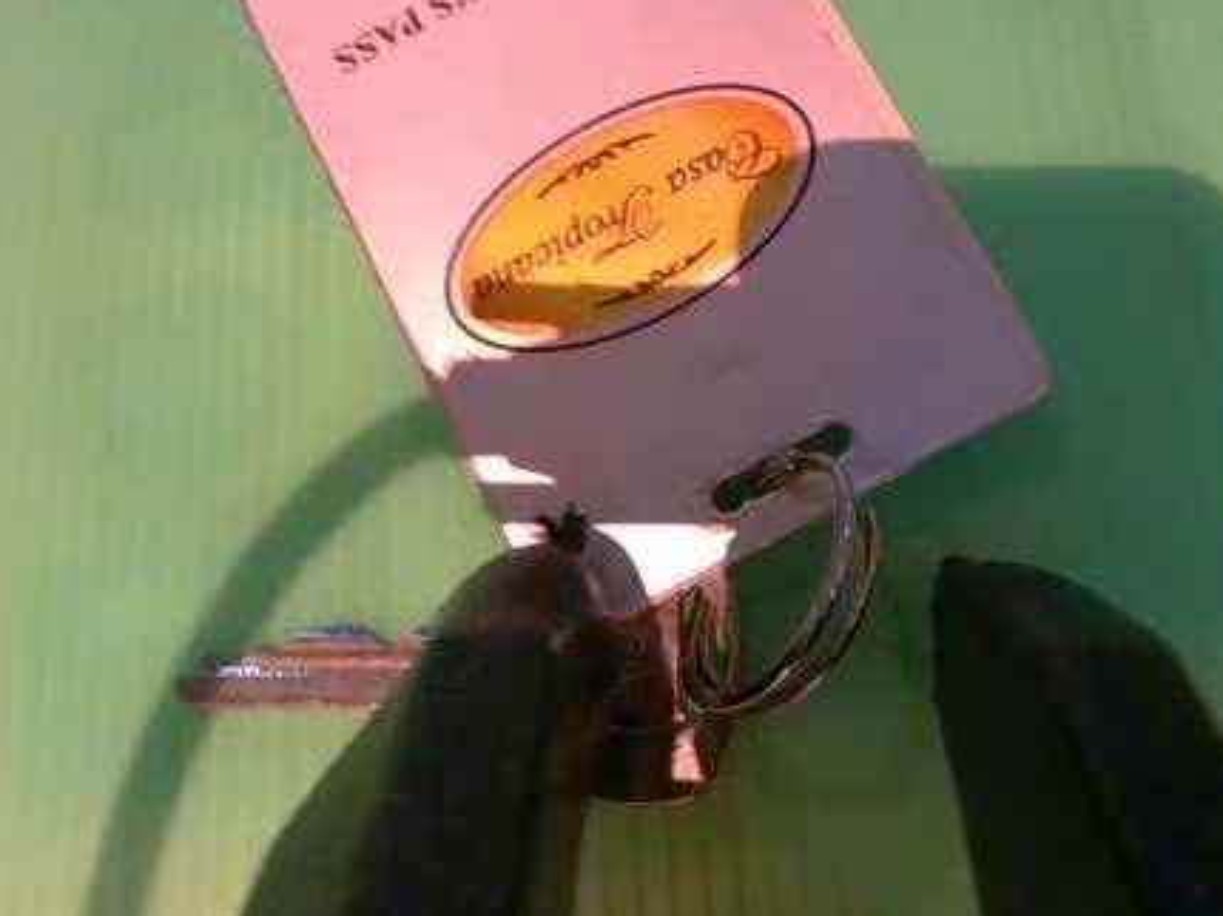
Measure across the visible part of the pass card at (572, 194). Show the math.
Physical span ≈ 5.1 cm
Endpoints: (387, 294), (851, 46)
Span in pixels = √((851 - 387)² + (294 - 46)²) = 526 px
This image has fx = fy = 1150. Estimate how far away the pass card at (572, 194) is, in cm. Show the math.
Distance = focal length · physical span / span in pixels = 1150 · 5.1 / 526 = 11.2 cm
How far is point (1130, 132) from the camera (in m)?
0.11
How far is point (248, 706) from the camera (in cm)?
11.2
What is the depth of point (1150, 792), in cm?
6.6
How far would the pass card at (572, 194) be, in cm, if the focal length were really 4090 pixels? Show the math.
Distance = focal length · physical span / span in pixels = 4090 · 5.1 / 526 = 39.7 cm
